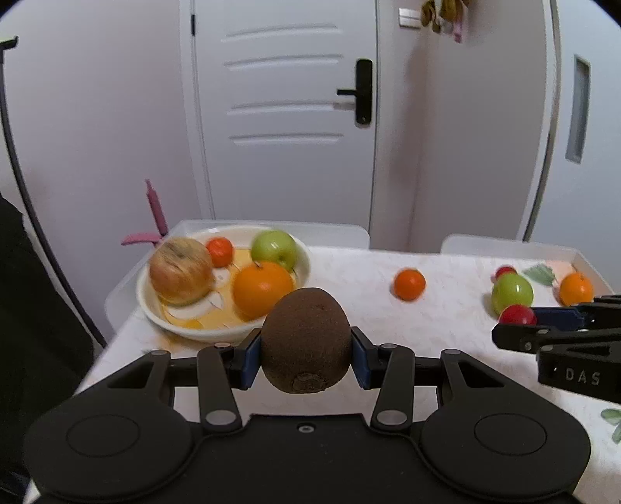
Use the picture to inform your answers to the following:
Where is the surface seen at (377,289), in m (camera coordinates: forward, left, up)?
(0.328, -0.081, -0.024)

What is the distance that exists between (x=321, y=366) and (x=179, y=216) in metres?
1.23

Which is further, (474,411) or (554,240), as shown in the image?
(554,240)

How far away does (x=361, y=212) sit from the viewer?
1.28 m

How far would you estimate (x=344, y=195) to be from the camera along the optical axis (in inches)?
48.92

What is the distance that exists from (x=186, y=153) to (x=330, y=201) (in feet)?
2.28

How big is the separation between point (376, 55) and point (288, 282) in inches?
42.30

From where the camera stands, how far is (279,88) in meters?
1.01

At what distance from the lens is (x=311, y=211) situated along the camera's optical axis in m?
1.31

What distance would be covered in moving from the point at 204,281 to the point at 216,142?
43.17 inches

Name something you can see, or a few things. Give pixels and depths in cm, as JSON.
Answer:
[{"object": "brown kiwi", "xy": [306, 339], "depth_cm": 12.3}, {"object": "small tangerine", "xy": [219, 251], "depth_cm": 34.3}, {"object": "white bowl", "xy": [307, 267], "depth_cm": 31.8}, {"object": "white door", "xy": [283, 108], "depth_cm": 105.7}, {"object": "green apple", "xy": [274, 248], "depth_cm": 31.5}, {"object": "yellowish apple", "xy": [181, 271], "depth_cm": 26.3}]

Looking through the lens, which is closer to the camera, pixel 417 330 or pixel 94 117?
pixel 417 330

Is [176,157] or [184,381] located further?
[176,157]

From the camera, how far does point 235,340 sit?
0.824ft

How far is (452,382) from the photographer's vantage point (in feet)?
0.24

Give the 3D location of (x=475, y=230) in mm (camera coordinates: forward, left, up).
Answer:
(604, -399, 92)

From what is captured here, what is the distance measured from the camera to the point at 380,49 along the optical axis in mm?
854

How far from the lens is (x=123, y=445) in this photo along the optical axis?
44mm
